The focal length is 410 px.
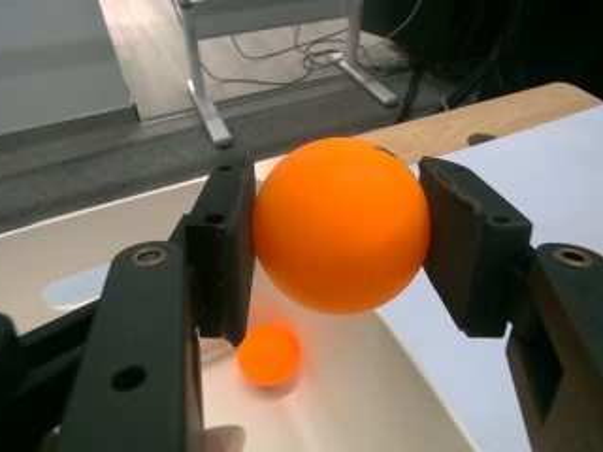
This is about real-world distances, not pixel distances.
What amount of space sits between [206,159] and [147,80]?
0.727 meters

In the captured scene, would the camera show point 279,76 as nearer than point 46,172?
No

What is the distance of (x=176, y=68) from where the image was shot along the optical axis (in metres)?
2.091

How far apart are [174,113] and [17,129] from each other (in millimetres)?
592

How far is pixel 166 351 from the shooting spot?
56mm

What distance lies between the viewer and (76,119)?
5.478 ft

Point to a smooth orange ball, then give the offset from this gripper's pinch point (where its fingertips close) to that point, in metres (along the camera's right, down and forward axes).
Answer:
(342,225), offset (0.002, 0.004, -0.017)

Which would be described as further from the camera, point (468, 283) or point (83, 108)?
point (83, 108)

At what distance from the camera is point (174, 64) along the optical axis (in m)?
2.123

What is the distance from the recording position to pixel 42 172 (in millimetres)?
1503

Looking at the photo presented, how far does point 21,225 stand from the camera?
4.355 ft

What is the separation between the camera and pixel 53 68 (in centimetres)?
151.9

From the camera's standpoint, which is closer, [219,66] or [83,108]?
[83,108]

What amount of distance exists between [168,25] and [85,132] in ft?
3.843

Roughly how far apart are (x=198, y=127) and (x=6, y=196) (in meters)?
0.731

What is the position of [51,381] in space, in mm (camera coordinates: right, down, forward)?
(-40, 25, 65)

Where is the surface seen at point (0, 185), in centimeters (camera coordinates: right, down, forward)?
(-105.5, -14.2, 144.9)

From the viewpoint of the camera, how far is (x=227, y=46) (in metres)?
2.294
